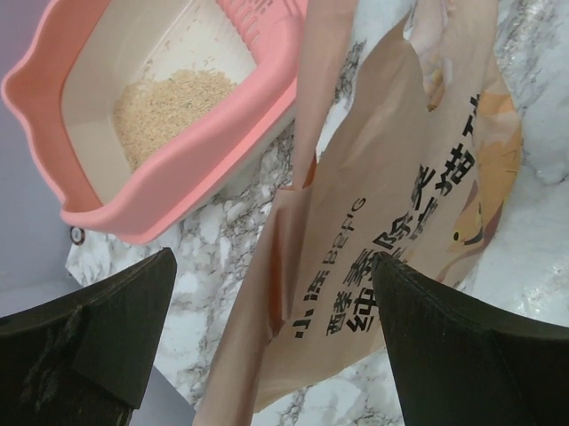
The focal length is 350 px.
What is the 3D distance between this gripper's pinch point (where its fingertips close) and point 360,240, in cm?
4.4

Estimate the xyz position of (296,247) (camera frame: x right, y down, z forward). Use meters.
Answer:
(0.003, 0.009, 0.109)

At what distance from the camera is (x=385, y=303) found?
132 millimetres

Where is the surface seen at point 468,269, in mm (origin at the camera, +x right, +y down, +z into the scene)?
(152, 43, 288)

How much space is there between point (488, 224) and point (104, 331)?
265mm

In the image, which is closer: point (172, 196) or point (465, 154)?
point (465, 154)

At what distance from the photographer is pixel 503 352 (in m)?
0.060

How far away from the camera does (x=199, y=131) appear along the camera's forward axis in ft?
1.051

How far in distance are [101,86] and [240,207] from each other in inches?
11.24

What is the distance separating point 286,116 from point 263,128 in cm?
4.1

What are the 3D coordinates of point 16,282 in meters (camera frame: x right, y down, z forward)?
(-0.473, 0.115, 0.602)

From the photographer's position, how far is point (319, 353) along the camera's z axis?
0.177 meters

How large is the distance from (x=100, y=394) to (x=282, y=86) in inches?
11.29

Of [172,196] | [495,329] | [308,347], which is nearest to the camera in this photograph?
[495,329]

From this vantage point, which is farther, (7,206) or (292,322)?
(7,206)

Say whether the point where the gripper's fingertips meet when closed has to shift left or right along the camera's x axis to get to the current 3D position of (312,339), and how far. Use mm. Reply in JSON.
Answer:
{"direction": "right", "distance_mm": 18}

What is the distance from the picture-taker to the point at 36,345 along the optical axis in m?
0.068

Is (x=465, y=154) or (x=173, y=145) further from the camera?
(x=173, y=145)

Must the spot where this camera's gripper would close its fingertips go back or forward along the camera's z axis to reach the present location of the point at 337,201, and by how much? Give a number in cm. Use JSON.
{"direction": "back", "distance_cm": 2.1}

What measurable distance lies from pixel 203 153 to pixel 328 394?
317mm

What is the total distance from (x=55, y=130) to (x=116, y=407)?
474 millimetres

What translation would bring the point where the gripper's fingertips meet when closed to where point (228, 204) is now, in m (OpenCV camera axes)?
(-0.072, -0.036, 0.318)

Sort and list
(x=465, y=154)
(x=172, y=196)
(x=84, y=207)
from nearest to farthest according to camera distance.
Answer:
(x=465, y=154), (x=172, y=196), (x=84, y=207)

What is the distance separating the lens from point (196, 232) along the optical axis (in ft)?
1.628

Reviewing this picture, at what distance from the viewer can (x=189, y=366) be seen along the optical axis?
1.709 feet

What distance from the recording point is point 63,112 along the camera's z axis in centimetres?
48.5

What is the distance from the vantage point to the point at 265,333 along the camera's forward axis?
11.9cm
